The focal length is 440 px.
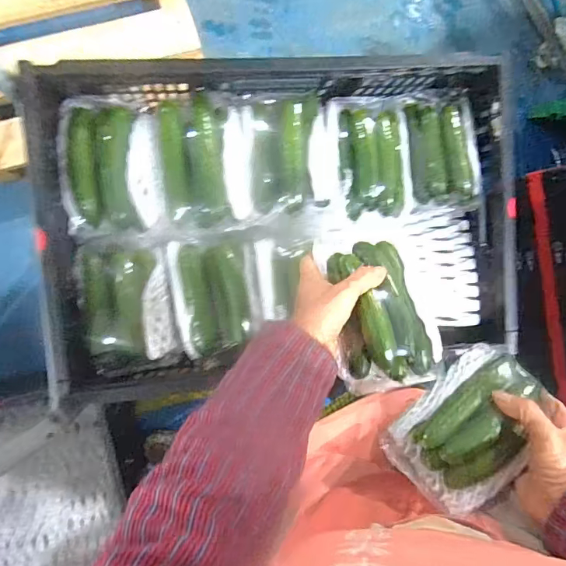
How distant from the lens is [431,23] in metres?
1.16

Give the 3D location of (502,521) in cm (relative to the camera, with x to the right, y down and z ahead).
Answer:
(22.7, 24.6, 45.7)

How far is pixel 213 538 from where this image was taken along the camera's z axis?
0.29 metres

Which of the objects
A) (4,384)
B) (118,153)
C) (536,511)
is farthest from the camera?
(4,384)

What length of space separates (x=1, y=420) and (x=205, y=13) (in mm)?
1081

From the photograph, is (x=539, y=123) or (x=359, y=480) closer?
(x=359, y=480)

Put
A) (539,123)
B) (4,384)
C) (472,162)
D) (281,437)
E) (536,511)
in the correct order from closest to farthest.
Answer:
(281,437)
(536,511)
(472,162)
(4,384)
(539,123)

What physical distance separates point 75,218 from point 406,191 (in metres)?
0.44

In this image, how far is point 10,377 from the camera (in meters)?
1.07

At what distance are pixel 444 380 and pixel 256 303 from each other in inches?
9.80

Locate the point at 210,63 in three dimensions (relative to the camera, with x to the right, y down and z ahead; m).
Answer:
(-0.092, -0.277, 0.558)

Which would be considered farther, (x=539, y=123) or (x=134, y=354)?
(x=539, y=123)

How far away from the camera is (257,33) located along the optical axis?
1.10m

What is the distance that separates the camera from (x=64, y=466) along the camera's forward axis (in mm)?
1035

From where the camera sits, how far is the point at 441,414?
0.46 metres

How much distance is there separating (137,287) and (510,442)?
1.482 feet

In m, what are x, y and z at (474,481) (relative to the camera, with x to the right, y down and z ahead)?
(0.192, 0.199, 0.443)

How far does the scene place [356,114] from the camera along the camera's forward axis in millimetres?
585

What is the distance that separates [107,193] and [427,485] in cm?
48.7

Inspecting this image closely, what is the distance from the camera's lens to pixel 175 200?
1.911ft

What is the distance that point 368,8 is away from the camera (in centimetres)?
115.2

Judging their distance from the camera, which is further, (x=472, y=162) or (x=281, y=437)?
(x=472, y=162)

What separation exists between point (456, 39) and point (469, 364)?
1.04 metres
